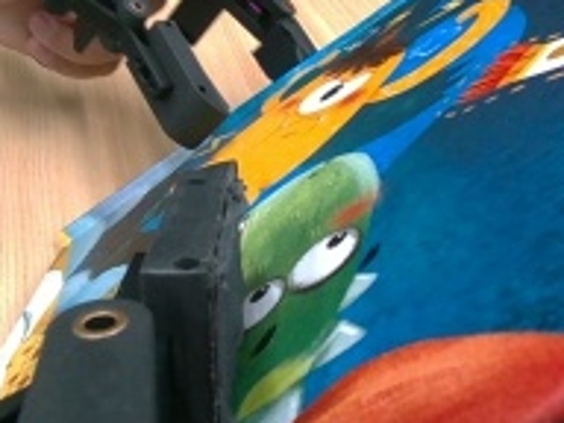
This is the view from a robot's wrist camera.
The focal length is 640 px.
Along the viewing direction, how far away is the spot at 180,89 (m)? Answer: Close to 0.211 meters.
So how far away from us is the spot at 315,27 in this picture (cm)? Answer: I'd say 46.4 centimeters.
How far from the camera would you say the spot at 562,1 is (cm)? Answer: 12.2 centimeters, roughly.
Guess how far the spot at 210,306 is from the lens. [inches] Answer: The camera is 3.1 inches from the spot at 210,306.
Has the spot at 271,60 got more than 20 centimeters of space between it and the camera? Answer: Yes.
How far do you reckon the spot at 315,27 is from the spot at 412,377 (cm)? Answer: Around 42.5 centimeters.
